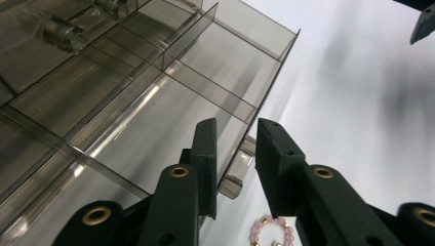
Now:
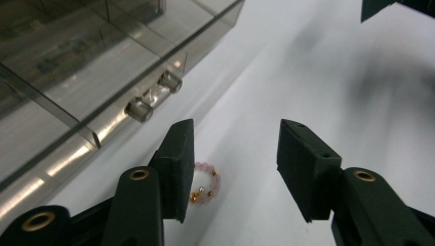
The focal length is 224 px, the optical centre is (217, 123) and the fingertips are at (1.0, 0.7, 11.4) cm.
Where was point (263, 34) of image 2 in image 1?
[295, 55]
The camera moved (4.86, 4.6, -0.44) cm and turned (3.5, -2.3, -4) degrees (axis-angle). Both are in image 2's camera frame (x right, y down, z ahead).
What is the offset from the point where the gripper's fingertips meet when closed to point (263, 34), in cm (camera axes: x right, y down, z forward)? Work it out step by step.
Same point in image 1: (295, 55)
Lens distortion: small
Without the rotation = (295, 55) rotated by (-3.5, 2.3, 4) degrees = (308, 75)
Parallax in x = 308 - 263 = 45 px
Pixels from centre = 308 - 217 = 91 px
Depth = (focal length × move right - pixels from centre × move ahead) / parallax = (224 × 4.86 - 91 × (-0.44)) / 45 = (1088.64 - (-40.04)) / 45 = 1128.68 / 45 = 25.1 cm
Right of the camera = (x - centre x) × depth / focal length = (263 - 217) × 25.1 / 224 = 5.2 cm
Down from the camera = (y - centre y) × depth / focal length = (34 - 123) × 25.1 / 224 = -10.0 cm
Offset = (right, down, depth) - fingertips = (5.2, -10.0, 25.1) - (1.0, 0.7, 11.4) = (4.2, -10.7, 13.7) cm
Between the fingers? no
